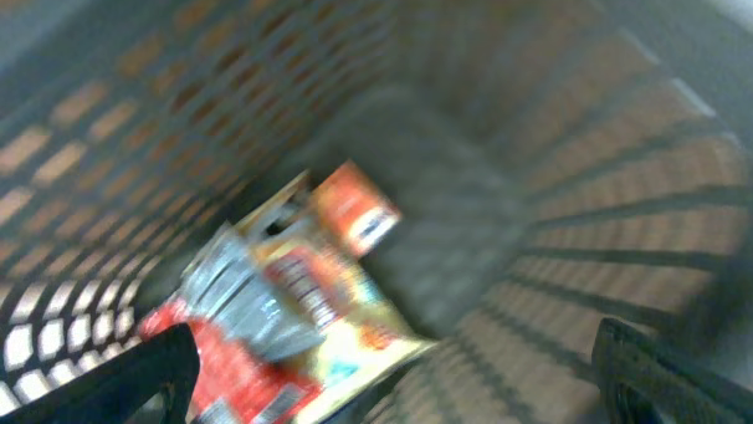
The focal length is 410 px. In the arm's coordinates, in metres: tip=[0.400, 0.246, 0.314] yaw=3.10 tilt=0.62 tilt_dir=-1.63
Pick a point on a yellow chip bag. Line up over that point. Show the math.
Yellow chip bag: at (370, 343)
Going straight down, the gripper lands at: (392, 286)
Offset right in the picture ≈ -0.017 m
Offset up in the picture ≈ -0.045 m
Picture right, in the arm's axes = (cos(yaw), sin(yaw)) = (cos(3.10), sin(3.10)) = (-0.999, 0.042)
Picture up, in the arm's axes = (-sin(yaw), cos(yaw)) = (-0.042, -0.999)
Move = offset right * picture right + offset up * picture up = -0.017 * (-0.999, 0.042) + (-0.045) * (-0.042, -0.999) = (0.019, 0.044) m
Target = tip + move = (0.400, 0.246) + (0.019, 0.044) = (0.419, 0.290) m
Distance to move = sqrt(0.019^2 + 0.044^2) = 0.048 m
Lined up before the move (within 0.02 m)? 0.048 >= 0.02, so no
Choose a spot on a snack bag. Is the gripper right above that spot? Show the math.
Snack bag: at (357, 213)
Going straight down, the gripper lands at: (392, 286)
Offset right in the picture ≈ -0.033 m
Offset up in the picture ≈ 0.067 m
Picture right, in the arm's axes = (cos(yaw), sin(yaw)) = (cos(3.10), sin(3.10)) = (-0.999, 0.042)
Picture up, in the arm's axes = (-sin(yaw), cos(yaw)) = (-0.042, -0.999)
Move = offset right * picture right + offset up * picture up = -0.033 * (-0.999, 0.042) + 0.067 * (-0.042, -0.999) = (0.030, -0.068) m
Target = tip + move = (0.400, 0.246) + (0.030, -0.068) = (0.430, 0.178) m
Distance to move = sqrt(0.030^2 + (-0.068)^2) = 0.074 m
Lined up (within 0.02 m)? 0.074 >= 0.02, so no
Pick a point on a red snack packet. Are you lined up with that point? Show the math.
Red snack packet: at (246, 392)
Going straight down, the gripper lands at: (392, 286)
Offset right in the picture ≈ -0.116 m
Offset up in the picture ≈ -0.083 m
Picture right, in the arm's axes = (cos(yaw), sin(yaw)) = (cos(3.10), sin(3.10)) = (-0.999, 0.042)
Picture up, in the arm's axes = (-sin(yaw), cos(yaw)) = (-0.042, -0.999)
Move = offset right * picture right + offset up * picture up = -0.116 * (-0.999, 0.042) + (-0.083) * (-0.042, -0.999) = (0.119, 0.078) m
Target = tip + move = (0.400, 0.246) + (0.119, 0.078) = (0.519, 0.324) m
Distance to move = sqrt(0.119^2 + 0.078^2) = 0.142 m
Lined up (within 0.02 m)? 0.142 >= 0.02, so no
